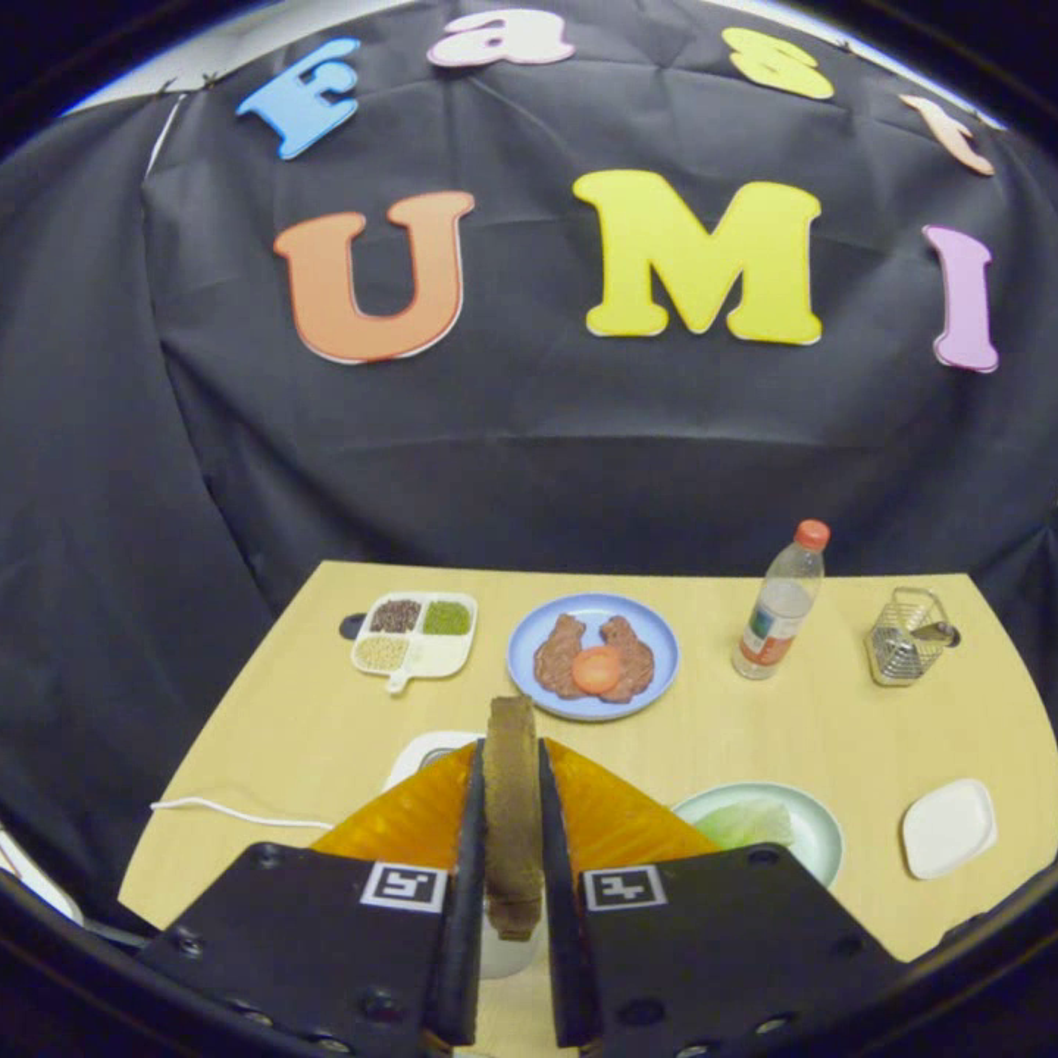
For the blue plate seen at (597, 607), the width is 201 millimetres.
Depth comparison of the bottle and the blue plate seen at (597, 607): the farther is the blue plate.
